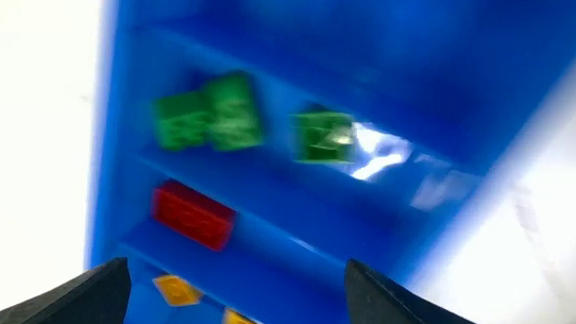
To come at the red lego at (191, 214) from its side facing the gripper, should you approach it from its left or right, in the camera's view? right
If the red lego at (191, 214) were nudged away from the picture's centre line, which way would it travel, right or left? left
